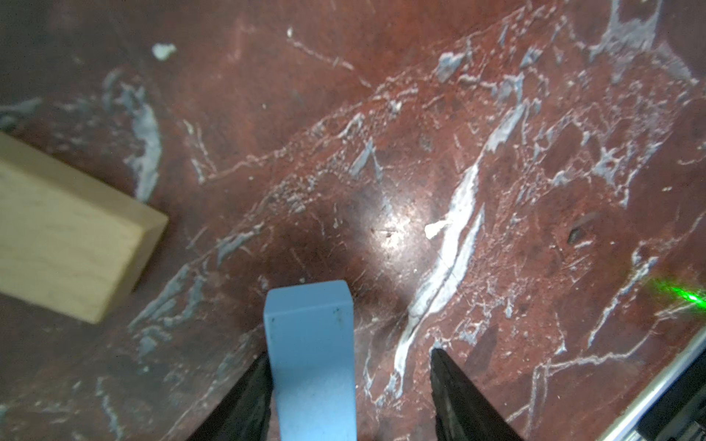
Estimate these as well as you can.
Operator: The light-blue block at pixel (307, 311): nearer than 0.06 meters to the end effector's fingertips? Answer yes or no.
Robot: Yes
